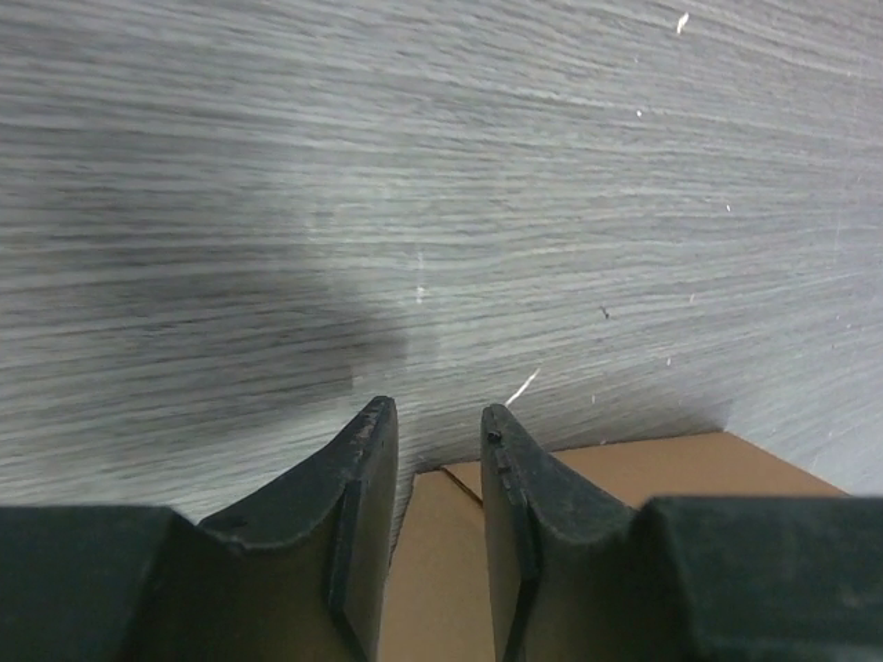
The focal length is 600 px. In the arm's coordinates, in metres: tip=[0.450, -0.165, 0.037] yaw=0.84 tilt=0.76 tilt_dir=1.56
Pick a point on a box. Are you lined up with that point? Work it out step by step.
Box: at (435, 619)
Going straight down, the gripper lands at: (398, 379)
Offset right in the image ≈ -0.009 m (measured in the arm's xy plane; from this camera angle, the point appears right of the landing spot)
Offset up in the image ≈ -0.055 m
Image right, in the arm's axes = (cos(yaw), sin(yaw)) = (cos(0.84), sin(0.84)) = (0.667, 0.745)
Image up, in the arm's axes = (-sin(yaw), cos(yaw)) = (-0.745, 0.667)
Move = offset right · image right + offset up · image up = -0.009 · (0.667, 0.745) + (-0.055) · (-0.745, 0.667) = (0.035, -0.043) m
New position = tip + move = (0.450, -0.165) + (0.035, -0.043) = (0.485, -0.208) m
Distance to move = √(0.035² + (-0.043)²) = 0.055 m
Lined up (within 0.02 m)? 0.055 ≥ 0.02, so no
